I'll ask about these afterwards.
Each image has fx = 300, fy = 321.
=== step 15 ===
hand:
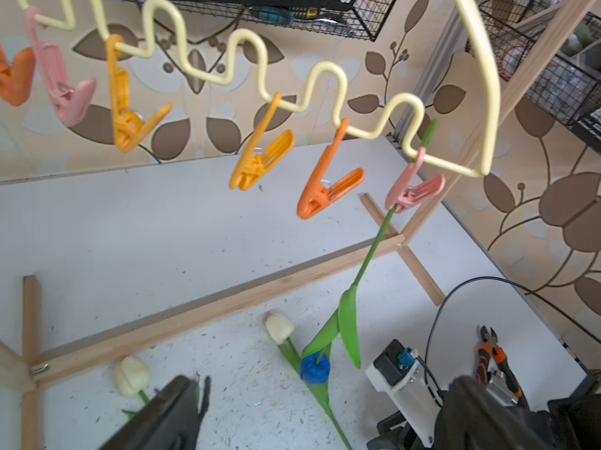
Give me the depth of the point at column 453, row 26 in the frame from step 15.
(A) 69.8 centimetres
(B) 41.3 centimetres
(A)

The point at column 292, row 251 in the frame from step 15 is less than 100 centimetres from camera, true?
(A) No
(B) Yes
(B)

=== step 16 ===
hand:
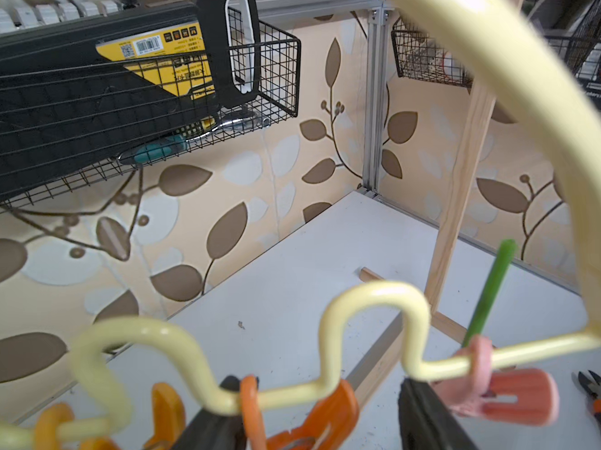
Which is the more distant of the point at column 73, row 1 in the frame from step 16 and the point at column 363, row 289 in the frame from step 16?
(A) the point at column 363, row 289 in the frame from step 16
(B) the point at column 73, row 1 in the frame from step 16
(B)

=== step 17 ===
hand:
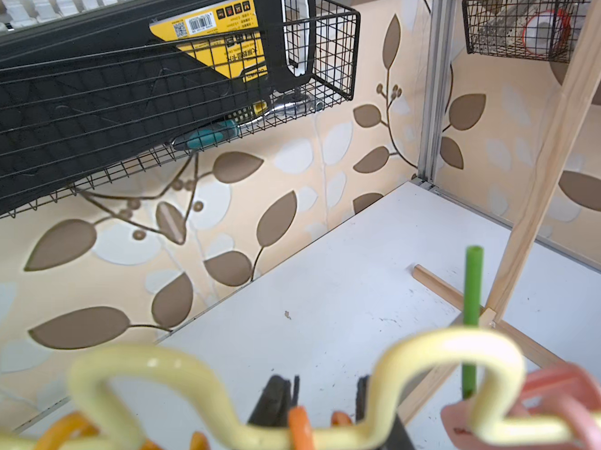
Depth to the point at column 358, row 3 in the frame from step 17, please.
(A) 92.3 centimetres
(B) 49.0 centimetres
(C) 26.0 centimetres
(B)

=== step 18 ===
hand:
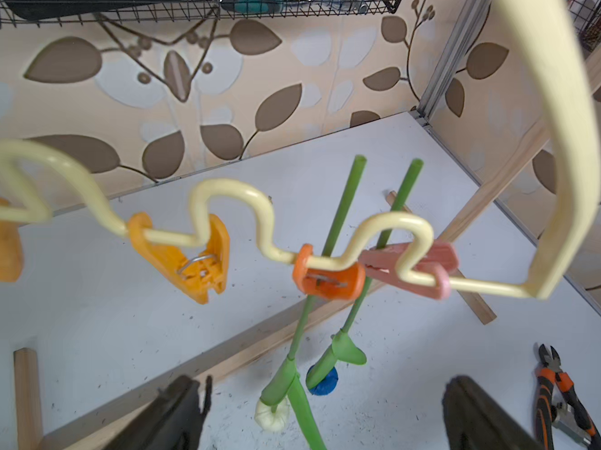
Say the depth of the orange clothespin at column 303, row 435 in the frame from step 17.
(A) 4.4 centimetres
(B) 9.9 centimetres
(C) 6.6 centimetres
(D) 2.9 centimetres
(C)

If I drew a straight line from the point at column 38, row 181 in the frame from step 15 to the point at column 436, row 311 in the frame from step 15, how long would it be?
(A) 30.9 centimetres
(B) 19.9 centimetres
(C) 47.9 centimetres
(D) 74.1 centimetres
(D)

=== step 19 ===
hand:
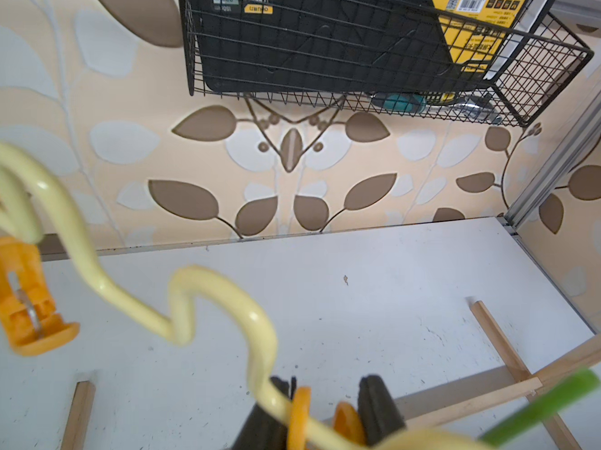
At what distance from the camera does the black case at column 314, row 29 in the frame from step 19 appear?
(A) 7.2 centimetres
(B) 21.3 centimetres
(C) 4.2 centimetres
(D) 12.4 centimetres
(B)

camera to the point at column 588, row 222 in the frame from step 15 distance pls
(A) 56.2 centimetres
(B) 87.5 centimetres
(A)

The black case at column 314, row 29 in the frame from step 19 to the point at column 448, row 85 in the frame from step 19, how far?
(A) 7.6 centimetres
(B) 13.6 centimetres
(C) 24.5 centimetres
(B)

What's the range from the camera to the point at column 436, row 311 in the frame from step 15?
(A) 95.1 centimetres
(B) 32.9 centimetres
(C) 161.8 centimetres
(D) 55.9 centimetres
(D)

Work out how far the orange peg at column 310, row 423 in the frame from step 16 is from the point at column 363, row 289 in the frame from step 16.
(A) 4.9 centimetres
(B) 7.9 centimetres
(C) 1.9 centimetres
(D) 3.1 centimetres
(A)

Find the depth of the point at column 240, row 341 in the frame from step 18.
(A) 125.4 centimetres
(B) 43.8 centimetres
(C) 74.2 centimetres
(B)

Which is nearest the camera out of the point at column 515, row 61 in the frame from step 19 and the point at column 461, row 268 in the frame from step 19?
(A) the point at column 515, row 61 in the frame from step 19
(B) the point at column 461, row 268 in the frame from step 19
(A)

